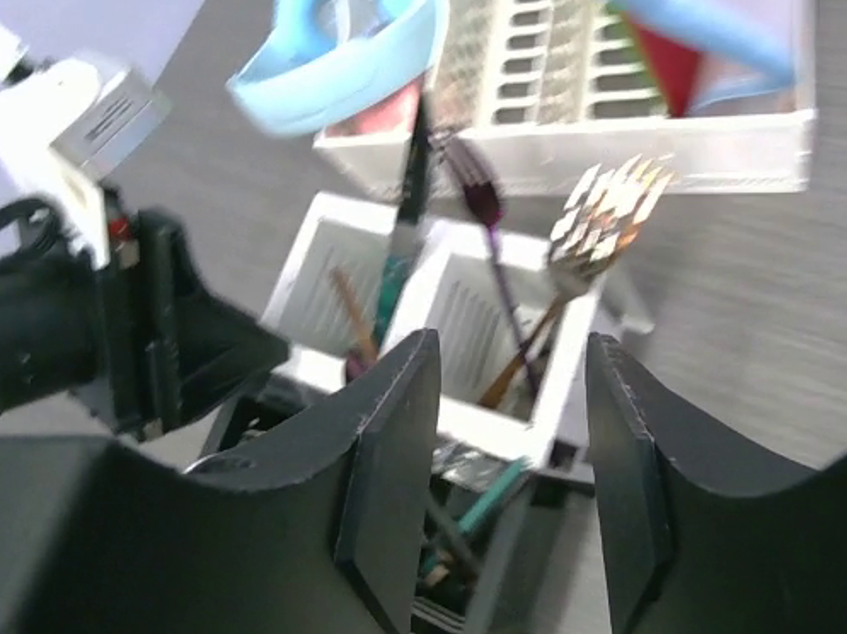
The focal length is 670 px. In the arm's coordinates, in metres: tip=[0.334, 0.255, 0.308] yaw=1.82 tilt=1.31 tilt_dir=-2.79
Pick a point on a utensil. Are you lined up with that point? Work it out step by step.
Utensil: at (609, 205)
Spot straight below the gripper: (680, 483)
Offset right in the image ~ -0.001 m
Offset up in the image ~ 0.102 m
Image right, in the arm's axes = (cos(yaw), sin(yaw)) = (cos(1.82), sin(1.82)) = (-0.247, 0.969)
Image up, in the arm's axes = (-sin(yaw), cos(yaw)) = (-0.969, -0.247)
Move = offset right * image right + offset up * image up = -0.001 * (-0.247, 0.969) + 0.102 * (-0.969, -0.247) = (-0.099, -0.026) m
Target = tip + move = (0.334, 0.255) + (-0.099, -0.026) = (0.235, 0.229) m
Length of the move = sqrt((-0.099)**2 + (-0.026)**2) = 0.102 m
Lined up (within 0.02 m)? 0.102 >= 0.02, so no
